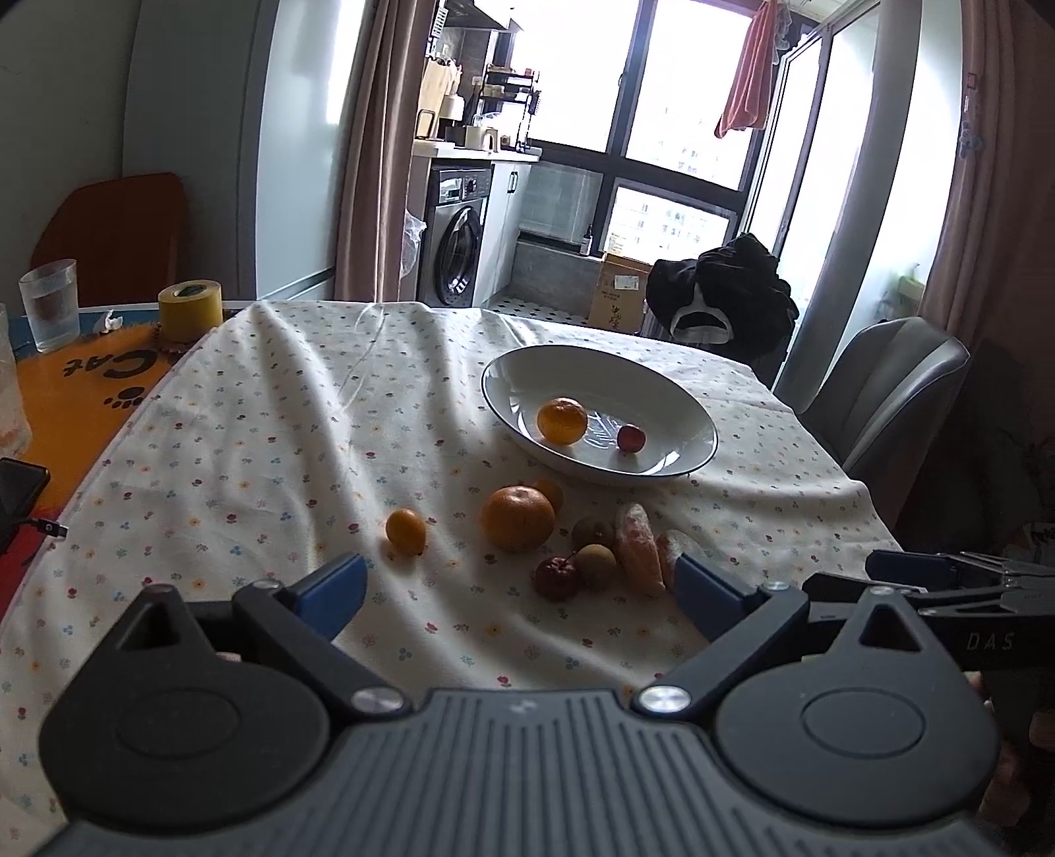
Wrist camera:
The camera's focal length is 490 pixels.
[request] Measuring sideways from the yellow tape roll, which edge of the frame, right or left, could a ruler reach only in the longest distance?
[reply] right
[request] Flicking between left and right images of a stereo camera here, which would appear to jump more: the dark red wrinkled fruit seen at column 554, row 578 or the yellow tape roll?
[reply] the dark red wrinkled fruit
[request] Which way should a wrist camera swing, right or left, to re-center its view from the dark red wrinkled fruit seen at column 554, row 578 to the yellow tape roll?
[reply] left
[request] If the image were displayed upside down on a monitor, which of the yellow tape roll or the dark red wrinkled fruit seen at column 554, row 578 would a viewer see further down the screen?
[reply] the yellow tape roll
